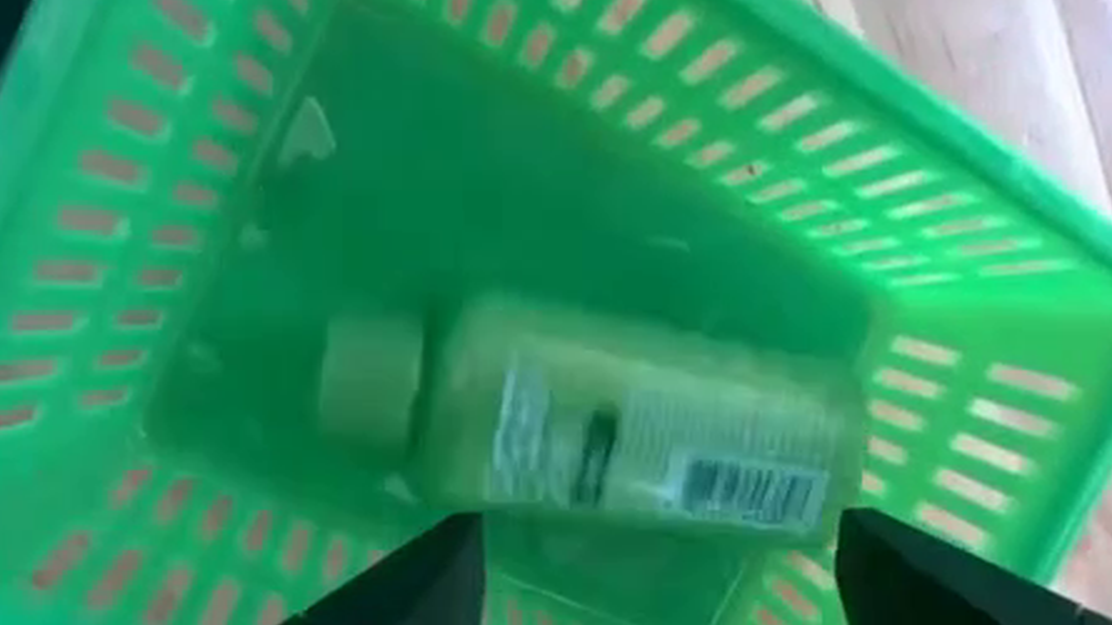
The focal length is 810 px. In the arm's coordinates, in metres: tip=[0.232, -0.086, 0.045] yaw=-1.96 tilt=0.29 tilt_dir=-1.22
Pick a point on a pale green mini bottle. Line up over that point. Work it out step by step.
Pale green mini bottle: at (608, 426)
Spot straight below the gripper: (630, 489)
Error right in the picture: about -0.003 m
Error up in the picture: about 0.011 m
Picture right, in the arm's axes = (cos(yaw), sin(yaw)) = (cos(-1.96), sin(-1.96)) = (-0.379, -0.925)
Picture up, in the arm's axes = (-sin(yaw), cos(yaw)) = (0.925, -0.379)
Move = error right * picture right + error up * picture up = -0.003 * (-0.379, -0.925) + 0.011 * (0.925, -0.379) = (0.011, -0.001) m
Target = tip + move = (0.232, -0.086) + (0.011, -0.001) = (0.243, -0.087) m
Distance to move = sqrt(0.011^2 + (-0.001)^2) = 0.011 m
Lined up before the move (within 0.02 m)? 0.011 < 0.02, so yes
